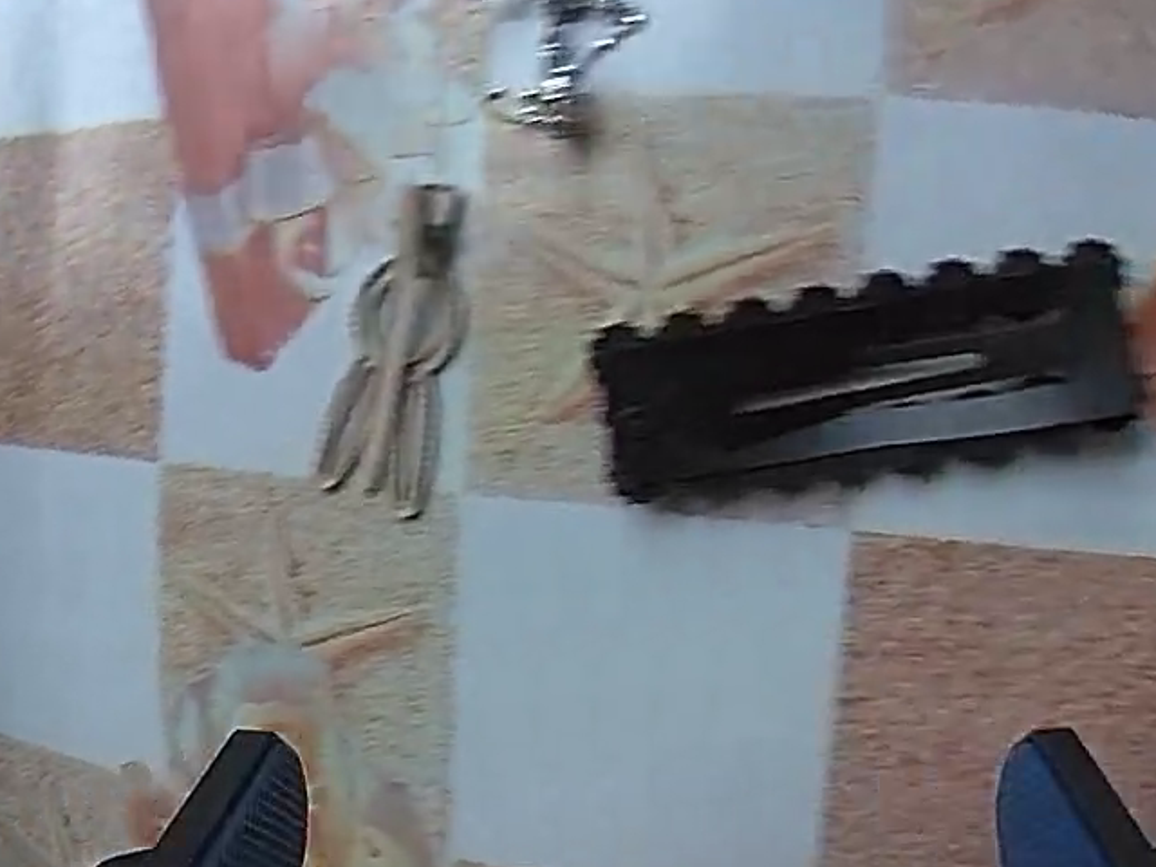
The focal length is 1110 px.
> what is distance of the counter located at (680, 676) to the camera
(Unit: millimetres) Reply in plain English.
178 mm from the camera.
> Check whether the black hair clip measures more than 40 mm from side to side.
no
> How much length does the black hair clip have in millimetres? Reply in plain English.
Probably 79 mm.
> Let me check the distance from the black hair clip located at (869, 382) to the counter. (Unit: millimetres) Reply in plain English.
It comes to 56 mm.
